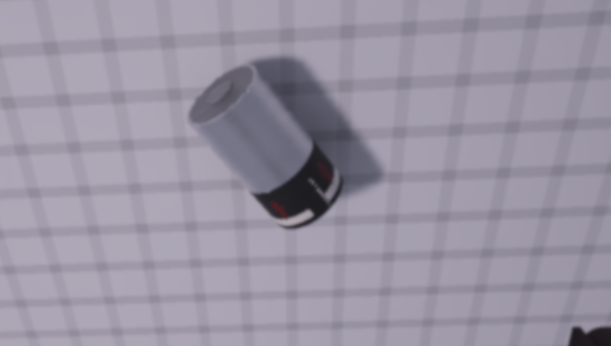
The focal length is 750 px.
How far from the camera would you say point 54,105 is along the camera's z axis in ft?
0.98

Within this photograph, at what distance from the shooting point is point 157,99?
299 millimetres

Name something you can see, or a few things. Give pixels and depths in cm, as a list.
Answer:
- battery (265, 147): 27.8 cm

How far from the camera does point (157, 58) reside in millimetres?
289

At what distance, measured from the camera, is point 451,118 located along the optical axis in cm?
31.4

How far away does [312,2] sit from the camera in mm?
281

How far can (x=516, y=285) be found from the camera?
37.0cm

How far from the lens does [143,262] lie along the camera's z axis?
348mm

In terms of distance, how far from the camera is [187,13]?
0.28 m
